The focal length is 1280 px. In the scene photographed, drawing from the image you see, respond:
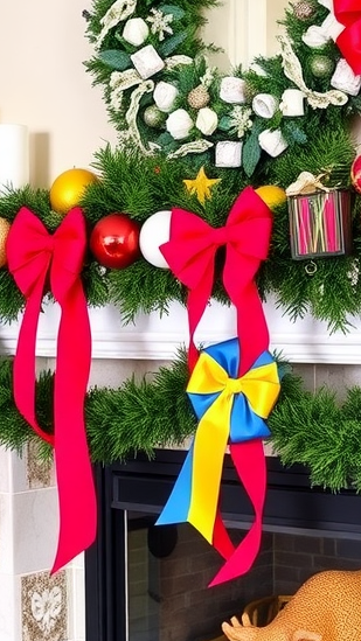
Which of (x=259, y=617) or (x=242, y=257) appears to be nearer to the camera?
(x=242, y=257)

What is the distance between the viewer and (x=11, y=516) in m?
2.54

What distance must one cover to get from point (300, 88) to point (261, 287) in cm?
34

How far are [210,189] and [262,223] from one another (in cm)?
18

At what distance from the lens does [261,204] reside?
6.59 feet

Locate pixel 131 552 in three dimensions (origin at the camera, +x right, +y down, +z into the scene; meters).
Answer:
(-0.10, 0.48, 2.64)

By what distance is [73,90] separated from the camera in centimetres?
254

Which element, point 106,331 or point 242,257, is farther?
point 106,331

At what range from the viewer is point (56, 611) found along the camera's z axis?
8.66 ft

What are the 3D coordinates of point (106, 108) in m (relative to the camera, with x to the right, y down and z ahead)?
(-0.14, -0.40, 2.44)

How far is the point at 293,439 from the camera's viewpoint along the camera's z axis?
203 cm

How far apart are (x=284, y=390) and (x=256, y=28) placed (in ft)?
2.19

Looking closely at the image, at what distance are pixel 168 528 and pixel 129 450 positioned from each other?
290 mm

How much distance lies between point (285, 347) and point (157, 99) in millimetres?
513

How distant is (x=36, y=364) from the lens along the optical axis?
2653 millimetres

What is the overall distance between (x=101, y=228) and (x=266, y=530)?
2.15 ft

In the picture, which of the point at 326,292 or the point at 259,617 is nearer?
the point at 326,292

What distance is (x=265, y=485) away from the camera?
212cm

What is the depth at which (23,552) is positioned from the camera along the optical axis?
8.43ft

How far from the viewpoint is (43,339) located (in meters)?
2.50

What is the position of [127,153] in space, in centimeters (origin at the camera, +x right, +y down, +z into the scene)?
(-10, -31, 241)
